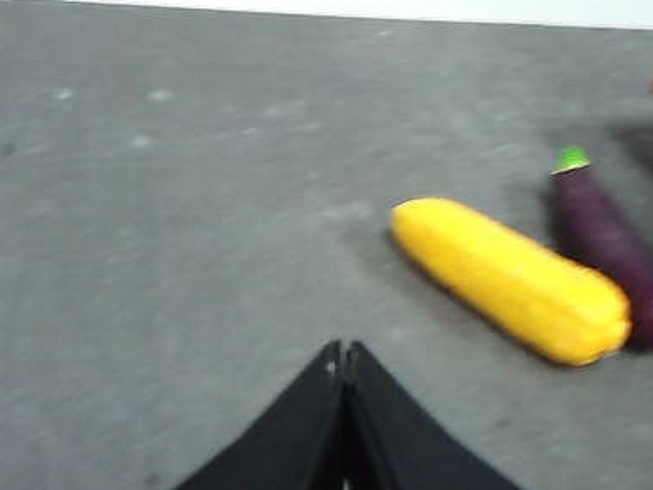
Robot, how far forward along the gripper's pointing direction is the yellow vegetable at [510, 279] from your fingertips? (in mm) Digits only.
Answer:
216
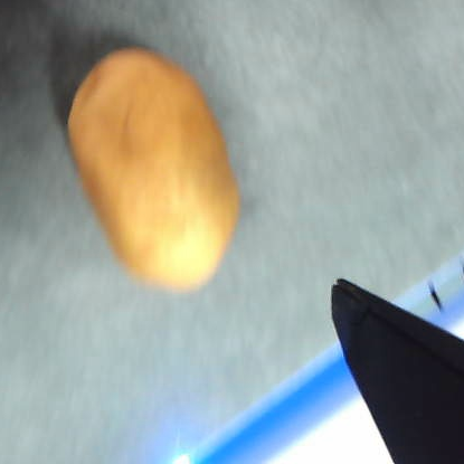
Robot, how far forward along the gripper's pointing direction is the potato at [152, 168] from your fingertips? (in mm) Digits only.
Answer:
52
